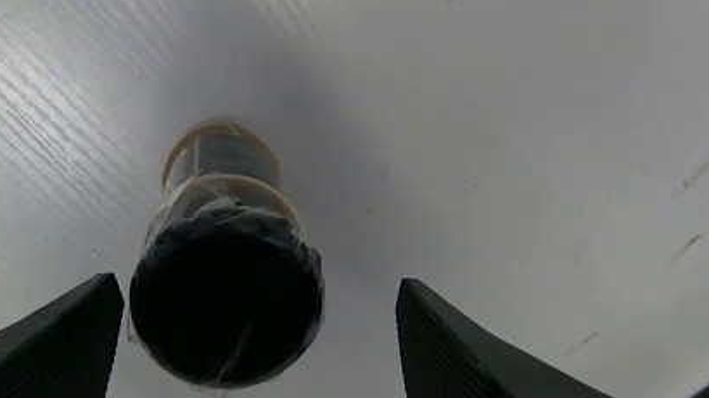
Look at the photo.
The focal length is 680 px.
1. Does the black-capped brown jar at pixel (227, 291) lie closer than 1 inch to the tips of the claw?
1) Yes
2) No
1
